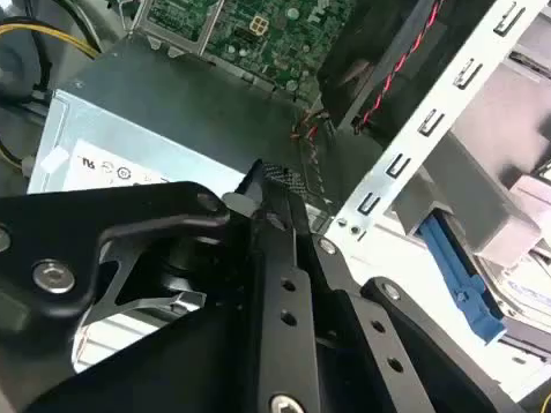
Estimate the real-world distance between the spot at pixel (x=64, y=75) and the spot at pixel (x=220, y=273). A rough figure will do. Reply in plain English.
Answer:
Measured in 3D, the distance from the spot at pixel (x=64, y=75) to the spot at pixel (x=220, y=273) is 29 cm.
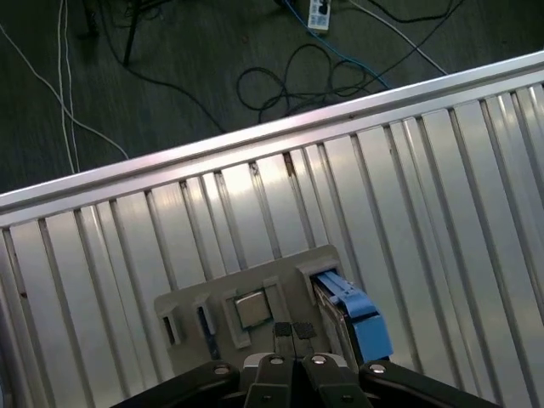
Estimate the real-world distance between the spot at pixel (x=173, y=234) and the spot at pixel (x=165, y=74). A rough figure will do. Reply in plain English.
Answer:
Measured in 3D, the distance from the spot at pixel (x=173, y=234) to the spot at pixel (x=165, y=74) is 102 cm.
